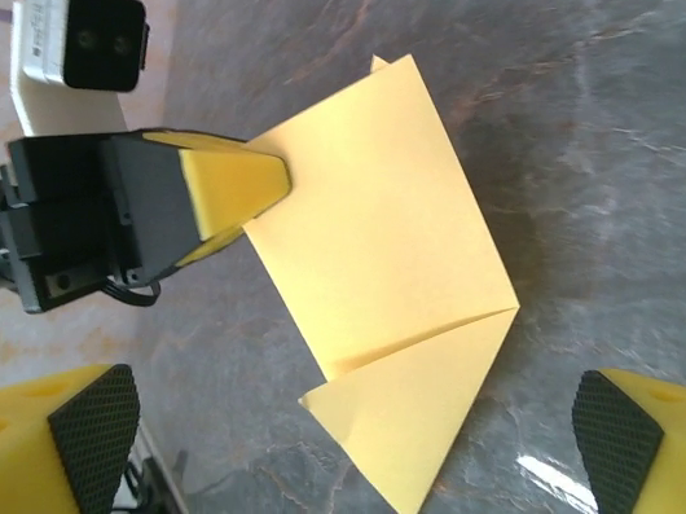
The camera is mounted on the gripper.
The horizontal offset in the image from the tool tip to the paper @ column 379, row 255 is 1 centimeter right.
